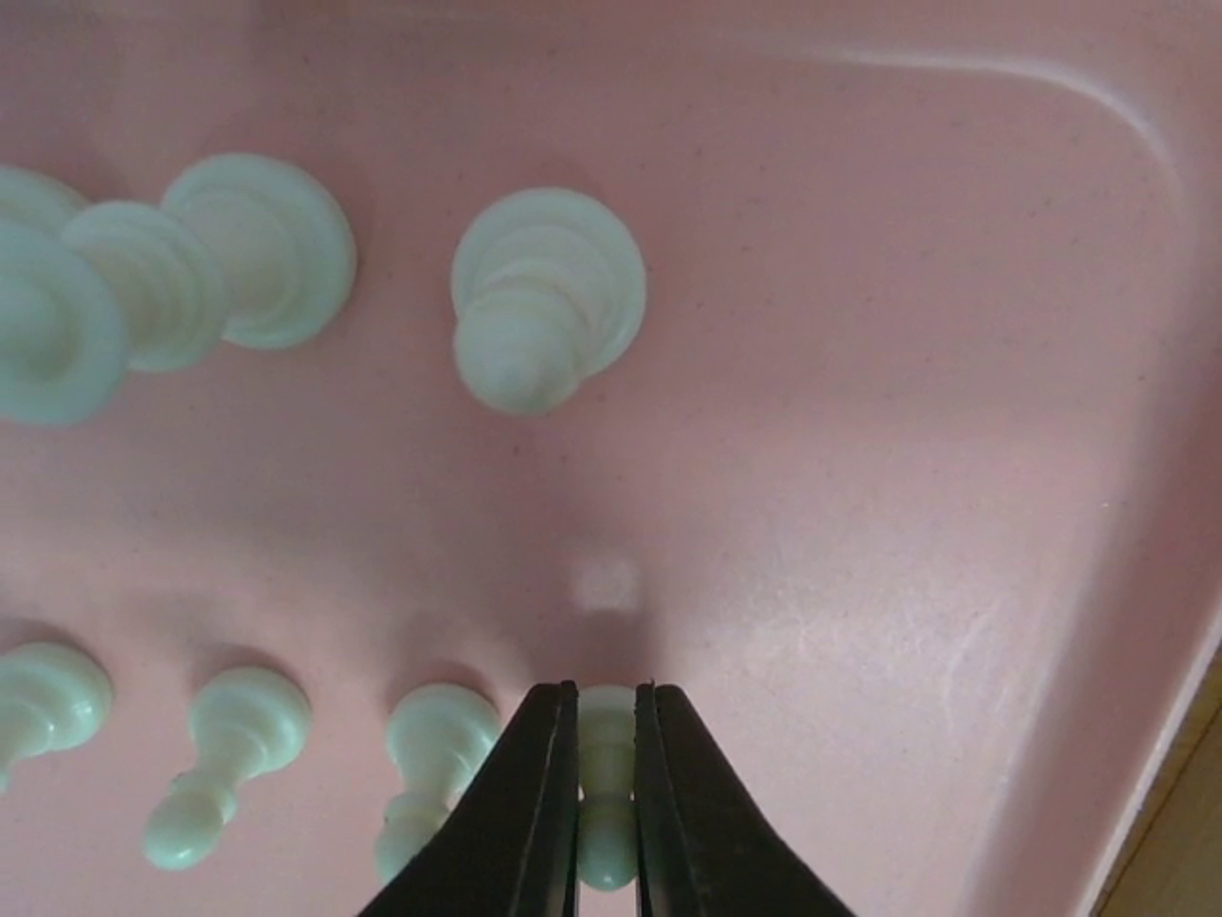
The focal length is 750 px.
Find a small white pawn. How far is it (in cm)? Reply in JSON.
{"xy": [548, 268], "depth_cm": 6.8}
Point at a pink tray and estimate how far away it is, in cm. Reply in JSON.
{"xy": [884, 495], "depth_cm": 9.0}
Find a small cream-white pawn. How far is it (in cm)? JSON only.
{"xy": [604, 707], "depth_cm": 9.7}
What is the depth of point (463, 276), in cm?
7.6
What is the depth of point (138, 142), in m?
0.075
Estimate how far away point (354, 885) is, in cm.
11.9
